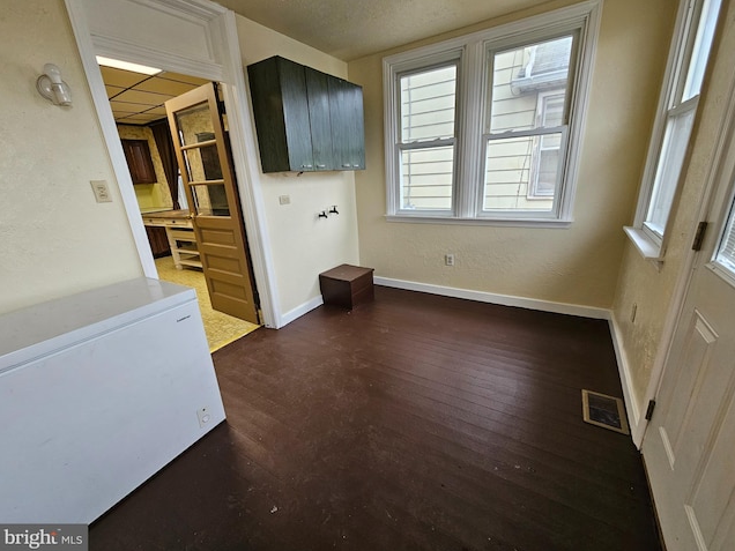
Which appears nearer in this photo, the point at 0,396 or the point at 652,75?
the point at 0,396

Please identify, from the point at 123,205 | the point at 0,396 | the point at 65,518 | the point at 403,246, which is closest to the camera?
the point at 0,396

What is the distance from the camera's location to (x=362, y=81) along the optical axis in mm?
3301

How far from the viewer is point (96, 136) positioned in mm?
1601

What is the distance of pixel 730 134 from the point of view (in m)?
0.99

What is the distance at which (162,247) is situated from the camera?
5849 millimetres

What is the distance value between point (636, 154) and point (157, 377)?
347 centimetres

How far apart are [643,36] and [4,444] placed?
13.2ft

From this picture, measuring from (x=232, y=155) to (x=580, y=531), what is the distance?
3.08 m

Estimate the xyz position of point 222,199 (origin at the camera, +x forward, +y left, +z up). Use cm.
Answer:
(279, 133, 70)

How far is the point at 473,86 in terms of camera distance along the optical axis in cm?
275

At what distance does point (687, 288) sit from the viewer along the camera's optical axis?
1174 millimetres

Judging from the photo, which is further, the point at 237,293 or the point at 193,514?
the point at 237,293

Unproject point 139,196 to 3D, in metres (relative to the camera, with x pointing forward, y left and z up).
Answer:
(5.84, 4.39, 1.51)

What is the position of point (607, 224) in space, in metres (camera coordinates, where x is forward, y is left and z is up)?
(2.54, -2.00, 0.42)

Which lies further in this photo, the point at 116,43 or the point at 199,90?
the point at 199,90

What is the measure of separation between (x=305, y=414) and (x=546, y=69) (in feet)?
10.6

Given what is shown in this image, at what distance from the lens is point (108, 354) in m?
1.28

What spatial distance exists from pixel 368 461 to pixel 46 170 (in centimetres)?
210

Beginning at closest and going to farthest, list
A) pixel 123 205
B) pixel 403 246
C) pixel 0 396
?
pixel 0 396 < pixel 123 205 < pixel 403 246

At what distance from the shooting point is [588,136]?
2.44 m

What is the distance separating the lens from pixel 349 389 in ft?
6.61

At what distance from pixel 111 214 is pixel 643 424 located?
2.94 meters
